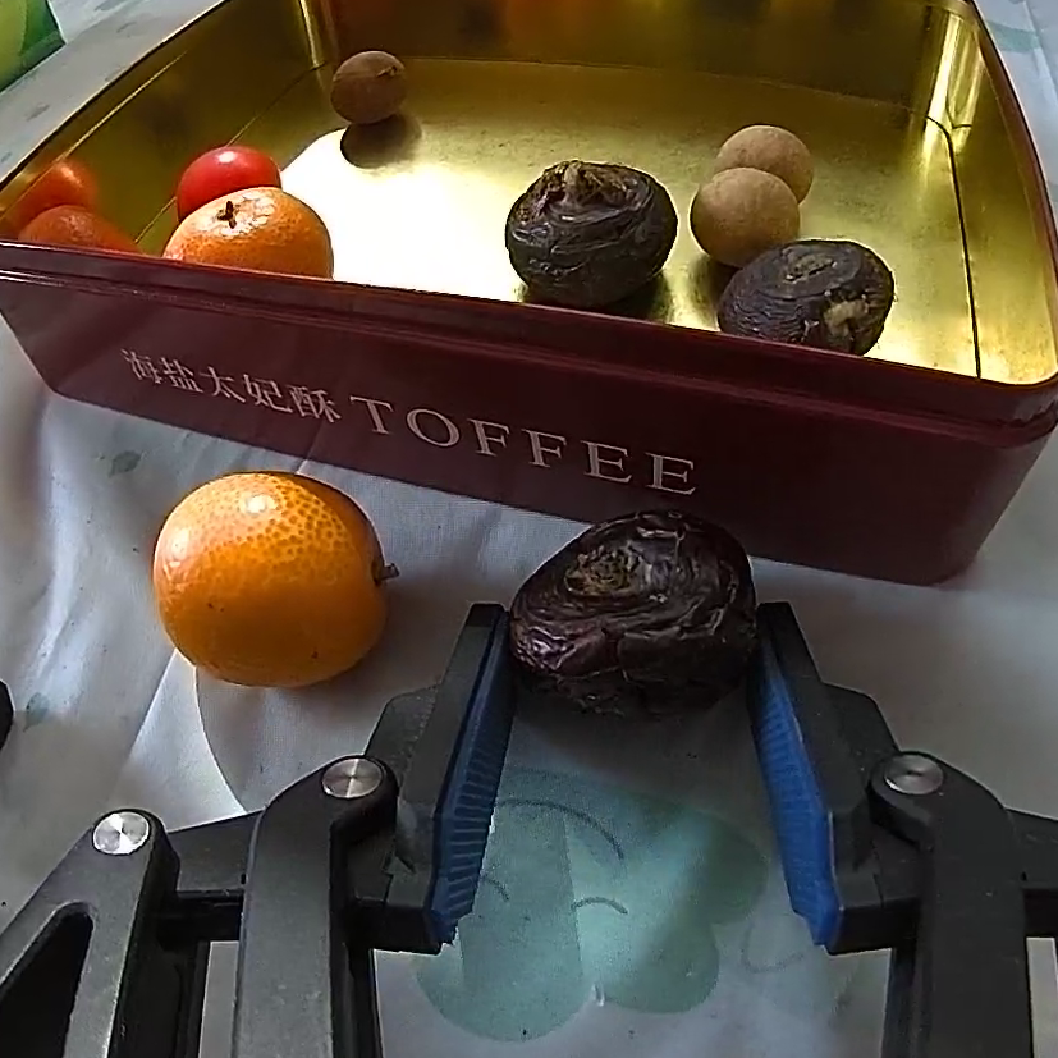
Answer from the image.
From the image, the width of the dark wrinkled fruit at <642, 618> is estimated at 3 cm.
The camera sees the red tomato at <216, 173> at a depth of 18 cm.
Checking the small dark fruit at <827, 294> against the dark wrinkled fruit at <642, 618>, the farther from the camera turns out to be the small dark fruit.
